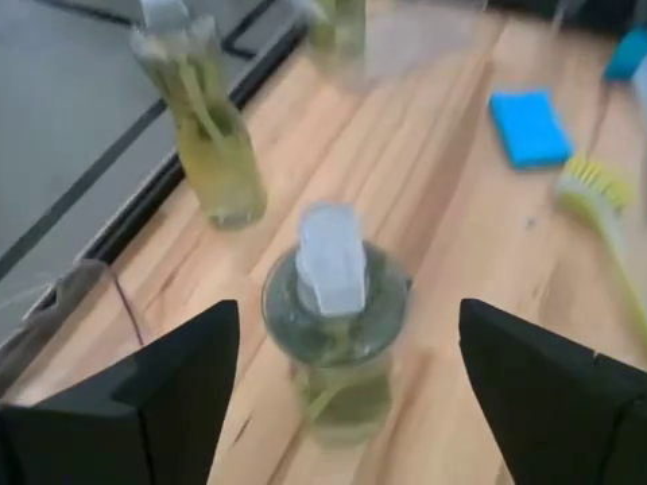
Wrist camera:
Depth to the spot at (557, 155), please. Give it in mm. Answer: 456 millimeters
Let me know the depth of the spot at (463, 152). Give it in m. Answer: 0.484 meters
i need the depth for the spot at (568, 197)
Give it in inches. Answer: 16.6 inches
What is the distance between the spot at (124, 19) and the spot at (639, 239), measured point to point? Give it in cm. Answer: 253.2 centimeters
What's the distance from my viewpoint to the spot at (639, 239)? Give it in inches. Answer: 16.3 inches
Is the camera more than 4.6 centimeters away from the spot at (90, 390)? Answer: Yes
